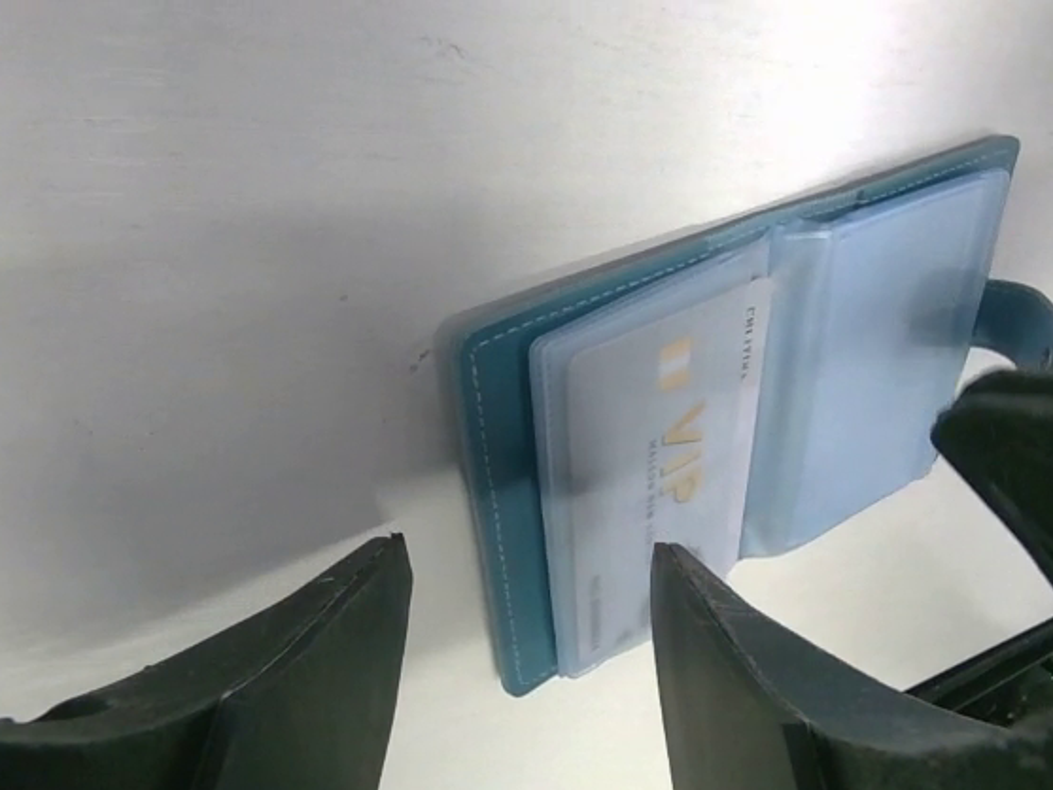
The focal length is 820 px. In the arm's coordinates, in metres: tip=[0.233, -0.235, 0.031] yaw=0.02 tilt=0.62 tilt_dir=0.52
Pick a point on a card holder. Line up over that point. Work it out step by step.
Card holder: at (488, 341)
Going straight down, the gripper lands at: (480, 496)
Gap right in the image ≈ 0.003 m
Gap up in the image ≈ 0.034 m
Image right, in the arm's axes = (cos(yaw), sin(yaw)) = (cos(0.02), sin(0.02)) = (1.000, 0.020)
Image up, in the arm's axes = (-sin(yaw), cos(yaw)) = (-0.020, 1.000)
Move = gap right * image right + gap up * image up = 0.003 * (1.000, 0.020) + 0.034 * (-0.020, 1.000) = (0.002, 0.034) m
Goal = tip + move = (0.233, -0.235) + (0.002, 0.034) = (0.235, -0.201) m
Distance to move = sqrt(0.002^2 + 0.034^2) = 0.034 m
Already lined up (within 0.02 m)? 0.034 >= 0.02, so no
